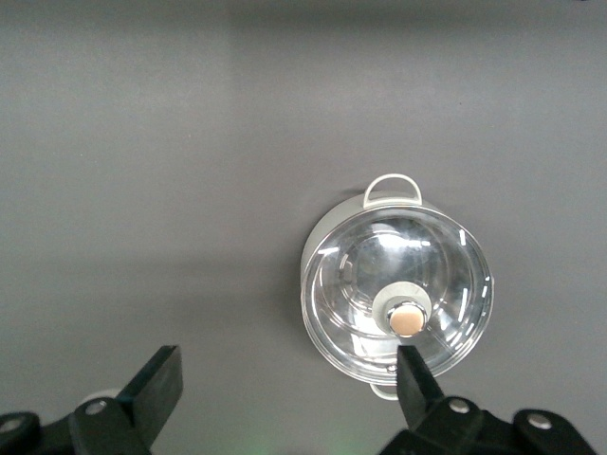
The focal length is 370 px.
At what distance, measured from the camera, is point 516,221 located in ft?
1.853

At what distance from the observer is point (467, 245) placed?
450 millimetres

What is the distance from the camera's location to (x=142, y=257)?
0.590 meters

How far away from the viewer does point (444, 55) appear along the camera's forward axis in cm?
51.9

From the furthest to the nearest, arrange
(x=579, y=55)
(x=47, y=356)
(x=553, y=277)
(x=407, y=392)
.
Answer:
(x=47, y=356), (x=553, y=277), (x=579, y=55), (x=407, y=392)

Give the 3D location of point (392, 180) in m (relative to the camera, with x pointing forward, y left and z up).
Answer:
(0.555, -0.130, 0.073)

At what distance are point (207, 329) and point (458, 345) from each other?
39.0 centimetres

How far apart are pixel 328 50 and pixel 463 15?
0.193 m

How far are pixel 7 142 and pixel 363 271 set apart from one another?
57.9cm

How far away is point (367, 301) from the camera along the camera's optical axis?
0.564 metres

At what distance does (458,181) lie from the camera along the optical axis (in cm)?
55.4

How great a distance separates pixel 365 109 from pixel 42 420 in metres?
0.774

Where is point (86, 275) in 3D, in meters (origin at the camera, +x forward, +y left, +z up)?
(0.598, 0.360, -0.076)

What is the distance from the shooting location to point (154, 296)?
1.980ft

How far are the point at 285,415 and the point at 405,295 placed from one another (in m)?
0.374

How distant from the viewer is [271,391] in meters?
0.635

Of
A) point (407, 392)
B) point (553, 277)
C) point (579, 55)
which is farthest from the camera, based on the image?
point (553, 277)

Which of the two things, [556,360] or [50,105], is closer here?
[50,105]

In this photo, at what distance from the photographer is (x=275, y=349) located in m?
0.618

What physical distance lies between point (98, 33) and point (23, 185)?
26.1cm

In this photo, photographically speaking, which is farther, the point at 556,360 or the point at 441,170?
the point at 556,360

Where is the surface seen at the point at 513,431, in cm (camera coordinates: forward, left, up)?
(9.9, -5.6, -5.5)

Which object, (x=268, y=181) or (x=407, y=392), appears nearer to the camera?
(x=407, y=392)
